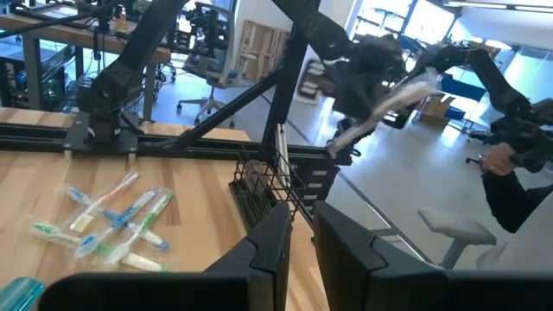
(1) Which is nearer to us in this shot, point x=81, y=117 or point x=218, y=276? Tell me briefly.
Solution: Checking point x=81, y=117 against point x=218, y=276, the one with less depth is point x=218, y=276.
(2) Give me the range from the camera to point x=109, y=31. (Unit: meters) Tell me briefly.
Solution: Looking through the camera, point x=109, y=31 is about 1.596 m away.
(3) What's the range from the camera to point x=261, y=259? (Unit: meters) Tell me briefly.
Solution: The range from the camera to point x=261, y=259 is 0.062 m.
(4) From the camera's point of view, is point x=54, y=185 or point x=301, y=156 farther away? Tell me briefly.
Solution: Comparing how far point x=301, y=156 and point x=54, y=185 are from the camera, the farther is point x=301, y=156.
(5) i need the depth for point x=327, y=248
(Unit: meters) Tell me briefly.
Solution: From where the picture was taken, point x=327, y=248 is about 0.084 m away.
(6) how far apart point x=301, y=156 and point x=81, y=117
(Unit: meters) Tell me briefly.
Solution: Going straight from point x=301, y=156 to point x=81, y=117 covers 0.522 m.
(7) how far is point x=54, y=185 from point x=109, y=31 in real life
(Unit: meters) Tell me briefly.
Solution: Measured point to point, point x=109, y=31 and point x=54, y=185 are 1.520 m apart.
